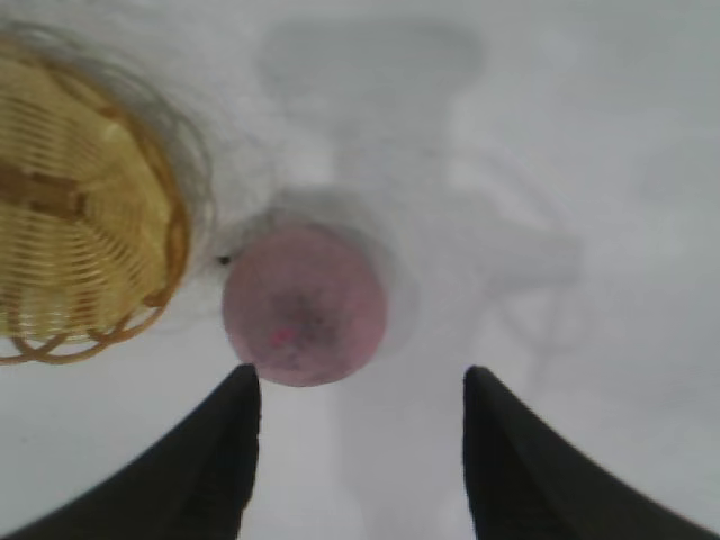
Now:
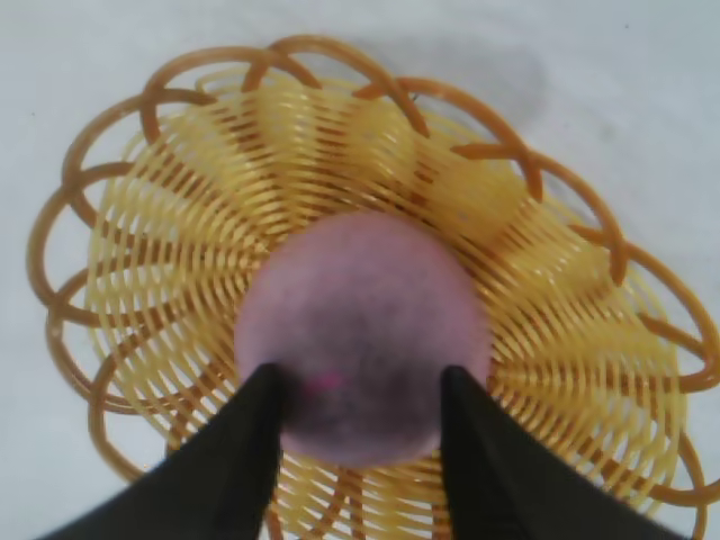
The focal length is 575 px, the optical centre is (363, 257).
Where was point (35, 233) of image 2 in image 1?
out of view
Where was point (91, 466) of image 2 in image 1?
out of view
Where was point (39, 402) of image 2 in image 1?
out of view
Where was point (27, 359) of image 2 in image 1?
out of view
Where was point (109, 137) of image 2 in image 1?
out of view
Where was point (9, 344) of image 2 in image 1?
out of view
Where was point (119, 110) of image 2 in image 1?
out of view
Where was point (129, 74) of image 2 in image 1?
out of view
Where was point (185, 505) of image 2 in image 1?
on the gripper
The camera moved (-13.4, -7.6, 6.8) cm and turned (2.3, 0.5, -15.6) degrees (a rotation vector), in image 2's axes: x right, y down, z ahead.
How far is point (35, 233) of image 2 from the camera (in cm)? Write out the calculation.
Match in image 1: out of view, so can't triangulate
Depth by eye ≈ 17.5 cm
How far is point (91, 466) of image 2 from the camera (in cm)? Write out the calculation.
Match in image 1: out of view, so can't triangulate
Depth by eye ≈ 18.9 cm
